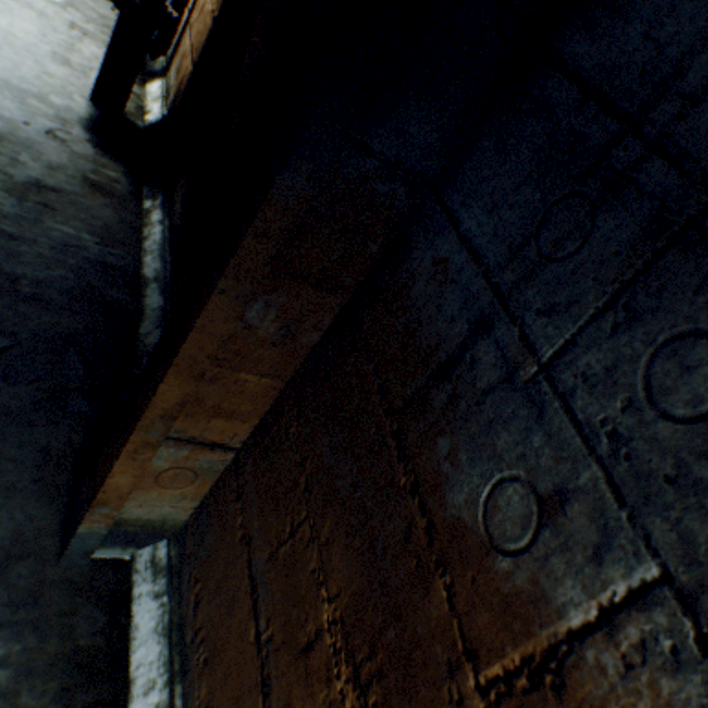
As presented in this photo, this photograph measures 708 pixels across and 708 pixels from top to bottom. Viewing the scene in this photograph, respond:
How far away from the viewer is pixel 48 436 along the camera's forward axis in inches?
86.6

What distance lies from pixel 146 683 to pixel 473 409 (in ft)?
4.51

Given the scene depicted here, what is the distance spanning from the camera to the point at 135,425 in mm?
1561

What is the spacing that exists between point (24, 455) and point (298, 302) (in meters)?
1.30

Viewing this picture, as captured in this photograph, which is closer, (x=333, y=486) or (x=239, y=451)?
(x=333, y=486)

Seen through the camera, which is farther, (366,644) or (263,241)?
(263,241)

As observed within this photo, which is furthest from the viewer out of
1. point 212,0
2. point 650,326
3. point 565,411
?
point 212,0

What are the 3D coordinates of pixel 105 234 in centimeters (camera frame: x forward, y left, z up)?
(318, 128, 62)

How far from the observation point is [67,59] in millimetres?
4322

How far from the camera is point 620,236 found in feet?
2.69

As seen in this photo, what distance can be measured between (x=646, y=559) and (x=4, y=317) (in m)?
2.52

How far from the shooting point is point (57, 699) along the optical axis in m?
1.66

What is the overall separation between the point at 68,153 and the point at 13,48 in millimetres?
1130

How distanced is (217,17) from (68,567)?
314 cm

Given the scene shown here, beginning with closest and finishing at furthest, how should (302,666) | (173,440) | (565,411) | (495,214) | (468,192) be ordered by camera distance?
(565,411) → (495,214) → (468,192) → (302,666) → (173,440)

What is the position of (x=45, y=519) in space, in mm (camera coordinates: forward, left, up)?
(1986, 988, -538)

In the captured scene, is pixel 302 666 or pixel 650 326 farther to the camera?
pixel 302 666

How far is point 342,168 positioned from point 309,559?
0.83m

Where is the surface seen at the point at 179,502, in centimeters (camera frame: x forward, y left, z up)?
(188, 53, -47)

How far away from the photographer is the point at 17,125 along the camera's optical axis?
3.44 meters

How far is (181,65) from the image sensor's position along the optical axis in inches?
165

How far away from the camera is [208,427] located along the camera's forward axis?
165 centimetres

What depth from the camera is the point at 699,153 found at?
746 mm
